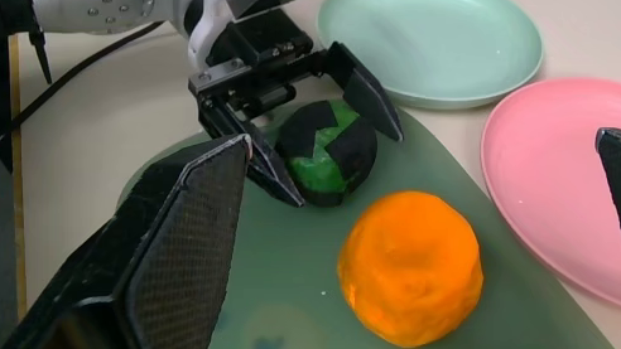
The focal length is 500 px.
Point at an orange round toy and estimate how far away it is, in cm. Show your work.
Location: (408, 265)
Edge pixels: (366, 325), (456, 213)
Size in the image = sqrt((456 - 366)**2 + (325 - 213)**2) = 144 px
Physical size ~ 6.7 cm
Distance = focal length * physical size / size in the image = 500 * 6.7 / 144 = 23.3 cm
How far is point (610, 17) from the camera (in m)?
0.51
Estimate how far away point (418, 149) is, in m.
0.34
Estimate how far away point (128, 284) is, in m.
0.06
